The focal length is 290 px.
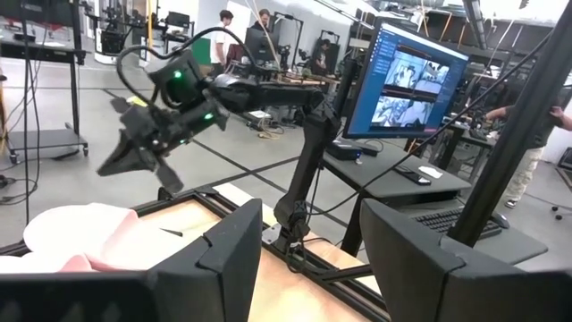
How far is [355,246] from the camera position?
3.437ft

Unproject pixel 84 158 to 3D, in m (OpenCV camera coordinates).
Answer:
(-1.879, -0.047, 2.637)

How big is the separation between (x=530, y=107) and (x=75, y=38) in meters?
2.741

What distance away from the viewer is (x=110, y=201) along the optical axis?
219.2 cm

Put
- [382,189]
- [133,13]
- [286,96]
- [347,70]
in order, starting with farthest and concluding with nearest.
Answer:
1. [133,13]
2. [347,70]
3. [382,189]
4. [286,96]

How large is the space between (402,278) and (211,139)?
3.876m

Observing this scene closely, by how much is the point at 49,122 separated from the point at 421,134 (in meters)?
3.501

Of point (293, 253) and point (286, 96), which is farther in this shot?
point (293, 253)

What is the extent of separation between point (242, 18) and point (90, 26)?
316.4 cm

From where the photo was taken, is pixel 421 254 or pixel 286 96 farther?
pixel 286 96

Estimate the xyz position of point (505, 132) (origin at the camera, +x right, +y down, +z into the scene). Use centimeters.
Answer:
(34.2, -4.9, 45.0)

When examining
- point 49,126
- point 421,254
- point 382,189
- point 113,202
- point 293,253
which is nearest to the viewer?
point 421,254

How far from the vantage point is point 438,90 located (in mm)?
1266

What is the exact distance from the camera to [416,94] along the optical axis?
1186mm

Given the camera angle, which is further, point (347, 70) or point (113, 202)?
point (113, 202)

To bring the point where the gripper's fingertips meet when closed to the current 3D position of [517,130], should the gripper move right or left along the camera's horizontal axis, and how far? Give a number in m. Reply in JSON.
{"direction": "right", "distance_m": 0.340}

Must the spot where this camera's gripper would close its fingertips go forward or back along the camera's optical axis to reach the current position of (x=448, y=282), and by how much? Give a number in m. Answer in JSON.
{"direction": "back", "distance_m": 0.051}

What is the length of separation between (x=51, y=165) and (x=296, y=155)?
2660 mm

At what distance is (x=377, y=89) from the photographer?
1.039 metres

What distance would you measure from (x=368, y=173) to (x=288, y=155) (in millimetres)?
2836

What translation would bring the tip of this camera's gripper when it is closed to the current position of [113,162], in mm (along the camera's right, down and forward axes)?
(-289, -21, 349)

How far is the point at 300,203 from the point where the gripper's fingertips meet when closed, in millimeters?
628

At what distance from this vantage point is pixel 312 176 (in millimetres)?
720

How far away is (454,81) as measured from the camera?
1.308 metres

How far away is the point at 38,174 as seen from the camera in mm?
2263

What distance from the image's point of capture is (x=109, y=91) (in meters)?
4.554

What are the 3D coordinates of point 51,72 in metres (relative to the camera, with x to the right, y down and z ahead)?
(-3.265, -1.252, 3.936)
